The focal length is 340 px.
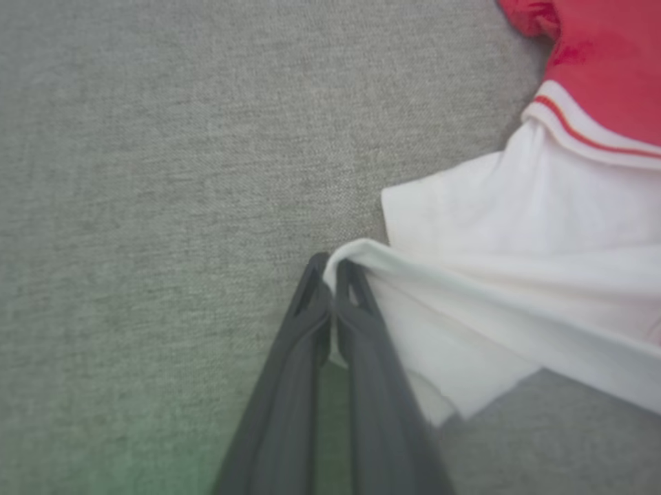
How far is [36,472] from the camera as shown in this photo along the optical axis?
0.088 metres

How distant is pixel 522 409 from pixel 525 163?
0.072 m

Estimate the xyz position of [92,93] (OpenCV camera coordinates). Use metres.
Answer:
(-0.084, -0.055, 0.119)

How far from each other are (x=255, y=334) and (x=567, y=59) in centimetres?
13.7

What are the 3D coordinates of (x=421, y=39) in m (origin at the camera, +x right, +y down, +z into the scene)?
(0.033, -0.076, 0.118)

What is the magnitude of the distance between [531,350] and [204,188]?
0.106 metres

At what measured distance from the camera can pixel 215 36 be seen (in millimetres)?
124

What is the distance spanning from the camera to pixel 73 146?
0.370 feet

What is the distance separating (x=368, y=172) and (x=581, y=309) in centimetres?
7.3

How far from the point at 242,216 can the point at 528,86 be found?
4.16 inches

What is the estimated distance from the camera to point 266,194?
104mm

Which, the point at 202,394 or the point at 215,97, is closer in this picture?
the point at 202,394

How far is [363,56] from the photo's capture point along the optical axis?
0.117 meters

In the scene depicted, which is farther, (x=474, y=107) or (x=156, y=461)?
(x=474, y=107)

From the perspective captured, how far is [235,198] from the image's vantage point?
10.4 centimetres

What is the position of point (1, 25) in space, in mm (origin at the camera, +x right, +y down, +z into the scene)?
(-139, -94, 138)

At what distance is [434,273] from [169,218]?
0.079m

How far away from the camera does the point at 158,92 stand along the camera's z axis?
117mm

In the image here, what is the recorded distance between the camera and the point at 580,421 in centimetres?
8.5

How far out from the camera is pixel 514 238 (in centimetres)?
9.5
